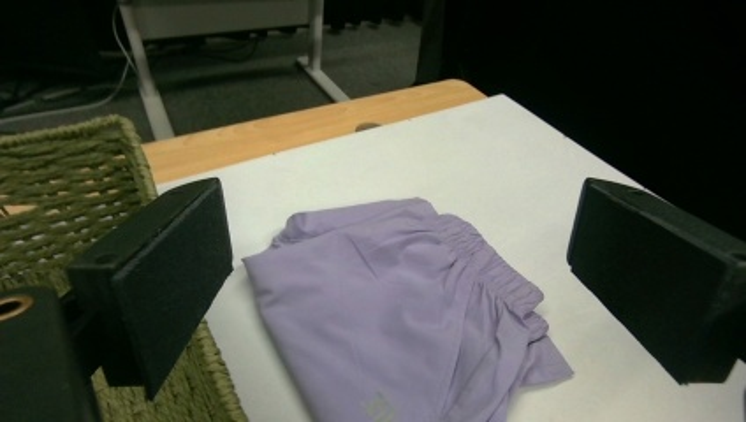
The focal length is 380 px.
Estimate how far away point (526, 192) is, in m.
0.452
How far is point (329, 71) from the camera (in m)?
1.911
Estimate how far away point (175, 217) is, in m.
0.067
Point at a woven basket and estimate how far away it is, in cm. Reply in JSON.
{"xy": [60, 185], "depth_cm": 25.7}
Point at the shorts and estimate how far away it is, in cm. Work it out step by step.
Location: (396, 308)
Opposite edges: (259, 310), (535, 310)
Span in pixels = 535 − 259 = 276 px
Real span ≈ 22.2 cm
Depth = focal length × real span / span in pixels = 380 × 22.2 / 276 = 30.6 cm
